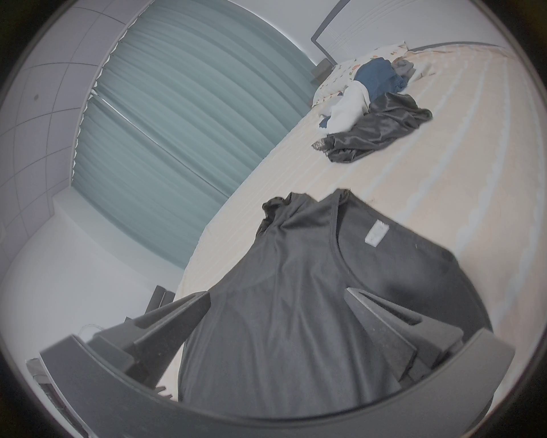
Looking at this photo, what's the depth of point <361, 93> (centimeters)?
Roughly 25cm from the viewpoint.
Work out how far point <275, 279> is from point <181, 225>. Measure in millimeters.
The distance is about 2000mm.
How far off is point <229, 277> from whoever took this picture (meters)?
The camera is 0.38m from point <229, 277>.
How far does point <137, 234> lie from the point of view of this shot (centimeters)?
Its depth is about 175cm.
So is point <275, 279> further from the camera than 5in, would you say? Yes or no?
Yes.
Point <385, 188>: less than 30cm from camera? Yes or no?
Yes.
